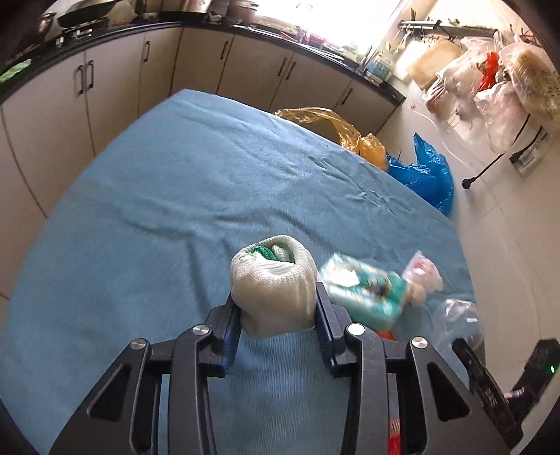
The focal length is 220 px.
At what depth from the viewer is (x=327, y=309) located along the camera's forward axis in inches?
3.52

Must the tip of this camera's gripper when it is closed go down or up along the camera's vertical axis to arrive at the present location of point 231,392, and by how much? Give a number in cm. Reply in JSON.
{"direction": "down", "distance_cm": 7.6}

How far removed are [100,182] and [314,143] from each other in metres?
0.309

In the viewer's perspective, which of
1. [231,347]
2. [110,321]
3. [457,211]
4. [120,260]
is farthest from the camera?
[457,211]

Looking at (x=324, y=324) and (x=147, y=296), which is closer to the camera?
(x=324, y=324)

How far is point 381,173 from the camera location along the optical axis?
0.377 meters

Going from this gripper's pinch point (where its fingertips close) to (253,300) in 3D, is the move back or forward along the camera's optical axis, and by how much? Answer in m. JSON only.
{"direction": "back", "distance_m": 0.041}

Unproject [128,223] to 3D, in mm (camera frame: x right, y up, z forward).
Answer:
(-126, 8, 150)

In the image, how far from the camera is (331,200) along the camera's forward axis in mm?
266

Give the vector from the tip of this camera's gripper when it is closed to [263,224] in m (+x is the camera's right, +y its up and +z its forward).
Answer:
(-0.014, 0.043, 0.074)

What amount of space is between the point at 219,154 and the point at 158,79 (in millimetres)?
1244

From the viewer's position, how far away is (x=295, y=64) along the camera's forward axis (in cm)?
95.2

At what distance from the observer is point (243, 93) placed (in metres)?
1.128

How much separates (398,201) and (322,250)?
232 millimetres

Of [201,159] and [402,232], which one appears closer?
[201,159]

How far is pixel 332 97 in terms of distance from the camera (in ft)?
3.546

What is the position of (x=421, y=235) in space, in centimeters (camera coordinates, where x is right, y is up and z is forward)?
(25.5, -0.3, 32.6)

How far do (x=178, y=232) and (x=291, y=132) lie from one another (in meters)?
0.251

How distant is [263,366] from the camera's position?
0.136 m

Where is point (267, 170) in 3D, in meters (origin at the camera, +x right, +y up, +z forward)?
(-0.013, 0.075, 0.250)

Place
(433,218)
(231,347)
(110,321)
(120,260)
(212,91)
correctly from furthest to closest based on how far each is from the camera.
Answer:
(212,91) > (433,218) > (120,260) > (110,321) > (231,347)

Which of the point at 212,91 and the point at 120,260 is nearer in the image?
the point at 120,260

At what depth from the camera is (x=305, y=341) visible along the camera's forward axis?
0.158 meters

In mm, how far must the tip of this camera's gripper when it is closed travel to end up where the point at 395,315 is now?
94

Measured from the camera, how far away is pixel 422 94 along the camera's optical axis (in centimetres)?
75.4

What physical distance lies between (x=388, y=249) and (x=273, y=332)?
22.6 cm

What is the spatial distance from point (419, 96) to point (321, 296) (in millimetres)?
1325
